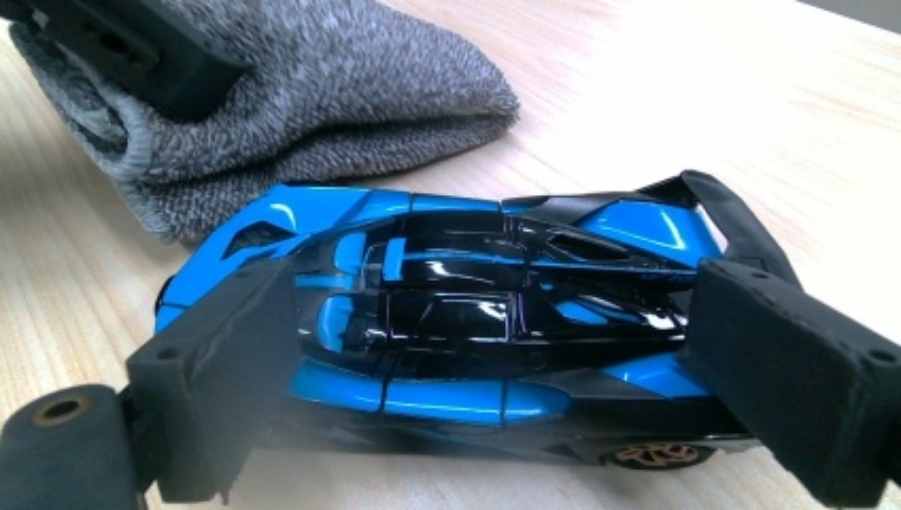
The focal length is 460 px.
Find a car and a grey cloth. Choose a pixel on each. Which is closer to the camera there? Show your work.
Car: pixel (491, 313), depth ≈ 9.5 cm
Grey cloth: pixel (370, 94), depth ≈ 14.6 cm
Comparison: 9.5 < 14.6
Answer: car
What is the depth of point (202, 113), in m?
0.13
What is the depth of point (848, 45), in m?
0.24
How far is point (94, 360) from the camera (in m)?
0.12
